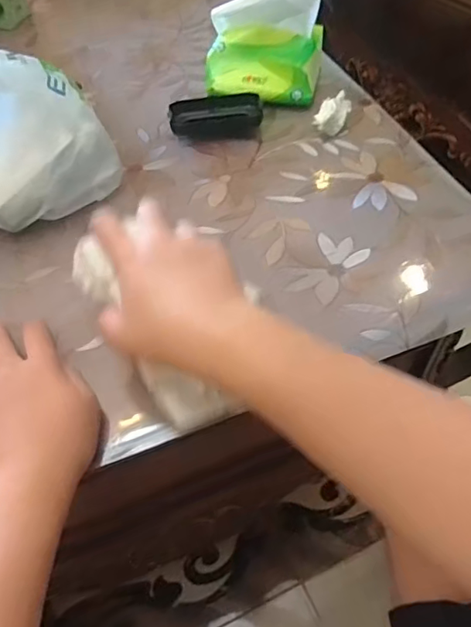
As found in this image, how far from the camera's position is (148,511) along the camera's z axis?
0.684 m

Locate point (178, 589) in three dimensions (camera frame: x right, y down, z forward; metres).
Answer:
(-0.088, 0.423, 0.837)

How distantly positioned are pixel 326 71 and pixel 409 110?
2.076ft

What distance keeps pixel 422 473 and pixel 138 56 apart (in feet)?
2.262

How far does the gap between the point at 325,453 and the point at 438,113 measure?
107.2cm

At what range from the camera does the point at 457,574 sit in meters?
0.311

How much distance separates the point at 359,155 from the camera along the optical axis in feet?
1.976

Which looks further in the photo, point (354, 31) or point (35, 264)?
point (354, 31)

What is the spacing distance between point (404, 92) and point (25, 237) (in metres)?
1.020

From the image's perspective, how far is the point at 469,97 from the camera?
1078mm

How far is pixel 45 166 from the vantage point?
0.521 m

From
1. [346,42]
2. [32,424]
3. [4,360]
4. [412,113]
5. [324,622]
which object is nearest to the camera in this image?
[32,424]

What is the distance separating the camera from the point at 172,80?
2.350ft

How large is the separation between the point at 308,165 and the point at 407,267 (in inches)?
6.95

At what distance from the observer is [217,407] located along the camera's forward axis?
16.30 inches

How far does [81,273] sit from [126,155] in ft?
0.775

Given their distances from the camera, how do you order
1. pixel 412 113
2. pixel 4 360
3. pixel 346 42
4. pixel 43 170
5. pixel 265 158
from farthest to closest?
pixel 346 42
pixel 412 113
pixel 265 158
pixel 43 170
pixel 4 360

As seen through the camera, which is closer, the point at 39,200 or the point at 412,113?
the point at 39,200

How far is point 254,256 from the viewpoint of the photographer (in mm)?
526

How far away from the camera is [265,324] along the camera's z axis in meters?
0.347

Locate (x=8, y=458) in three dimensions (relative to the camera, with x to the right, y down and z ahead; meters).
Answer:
(-0.157, 0.100, 0.368)

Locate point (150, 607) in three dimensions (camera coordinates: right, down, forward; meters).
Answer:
(-0.128, 0.440, 0.818)

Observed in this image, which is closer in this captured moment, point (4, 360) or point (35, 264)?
point (4, 360)
